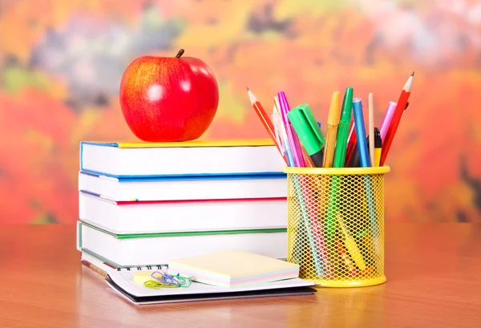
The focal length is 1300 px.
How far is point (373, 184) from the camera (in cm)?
111.7
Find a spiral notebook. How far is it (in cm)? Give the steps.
Location: (200, 289)
Endpoints: (107, 283), (314, 291)
Span in pixels = √((314 − 107)² + (291 − 283)²) = 207 px
Real span ≈ 16.9 cm
Distance from the camera = focal length × real span / span in pixels = 1300 × 16.9 / 207 = 106.1 cm
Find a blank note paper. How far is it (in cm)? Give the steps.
Location: (234, 268)
Endpoints: (168, 266), (298, 271)
Span in pixels = √((298 − 168)² + (271 − 266)²) = 130 px
Real span ≈ 10.9 cm
Distance from the camera = focal length × real span / span in pixels = 1300 × 10.9 / 130 = 109.0 cm
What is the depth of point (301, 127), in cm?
110.1
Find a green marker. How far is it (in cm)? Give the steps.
Location: (338, 164)
Endpoints: (330, 250), (349, 87)
Span in pixels = √((349 − 330)² + (250 − 87)²) = 164 px
Real span ≈ 13.9 cm
Distance from the camera = focal length × real span / span in pixels = 1300 × 13.9 / 164 = 110.2 cm
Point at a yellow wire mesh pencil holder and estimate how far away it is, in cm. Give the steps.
Location: (337, 224)
Endpoints: (327, 169), (348, 286)
Span in pixels = √((348 − 327)² + (286 − 169)²) = 119 px
Real span ≈ 10.1 cm
Distance from the camera = focal length × real span / span in pixels = 1300 × 10.1 / 119 = 110.3 cm
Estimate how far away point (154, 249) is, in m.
1.170
